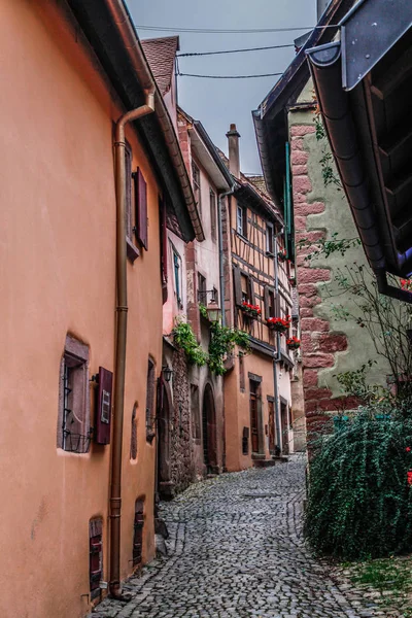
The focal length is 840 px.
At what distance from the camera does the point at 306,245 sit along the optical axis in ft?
33.0

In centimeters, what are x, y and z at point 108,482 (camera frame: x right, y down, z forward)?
(-79, 140, 681)

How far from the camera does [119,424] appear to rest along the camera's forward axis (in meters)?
6.97

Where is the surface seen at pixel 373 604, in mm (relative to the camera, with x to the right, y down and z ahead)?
(1178, 2076, 5941)

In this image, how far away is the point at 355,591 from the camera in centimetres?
644

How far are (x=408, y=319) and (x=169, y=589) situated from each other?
411cm

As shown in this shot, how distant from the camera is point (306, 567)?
768 cm

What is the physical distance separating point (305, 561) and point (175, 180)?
15.1 ft

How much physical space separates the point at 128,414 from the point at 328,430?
100 inches

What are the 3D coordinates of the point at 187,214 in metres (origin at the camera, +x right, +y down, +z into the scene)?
(-0.24, -1.23, 11.02)

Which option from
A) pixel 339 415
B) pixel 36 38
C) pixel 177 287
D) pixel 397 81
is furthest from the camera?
pixel 177 287

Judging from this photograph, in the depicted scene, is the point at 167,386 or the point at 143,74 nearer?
the point at 143,74

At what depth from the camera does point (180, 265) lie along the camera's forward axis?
1686 centimetres

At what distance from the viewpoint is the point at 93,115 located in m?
6.66

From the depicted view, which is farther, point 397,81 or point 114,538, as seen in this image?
point 114,538

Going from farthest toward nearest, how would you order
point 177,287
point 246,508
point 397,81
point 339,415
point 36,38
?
1. point 177,287
2. point 246,508
3. point 339,415
4. point 36,38
5. point 397,81

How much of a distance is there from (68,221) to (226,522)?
630cm

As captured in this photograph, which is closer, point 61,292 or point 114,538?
point 61,292

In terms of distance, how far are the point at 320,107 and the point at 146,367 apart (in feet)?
17.0

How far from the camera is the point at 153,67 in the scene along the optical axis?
438 inches

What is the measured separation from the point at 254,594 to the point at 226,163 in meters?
18.3

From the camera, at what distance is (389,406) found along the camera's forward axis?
8.72m

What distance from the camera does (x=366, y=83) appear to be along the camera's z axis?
3.48 m
